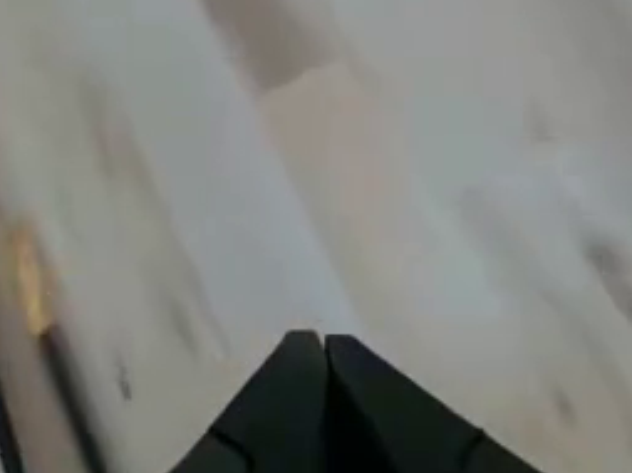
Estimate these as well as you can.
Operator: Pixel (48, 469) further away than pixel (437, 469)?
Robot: yes
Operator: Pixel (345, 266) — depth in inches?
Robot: around 10.8 in
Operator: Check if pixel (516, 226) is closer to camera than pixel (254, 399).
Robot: no
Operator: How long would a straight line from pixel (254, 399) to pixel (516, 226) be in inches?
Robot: around 8.1 in
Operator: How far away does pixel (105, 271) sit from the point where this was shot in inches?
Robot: around 10.9 in
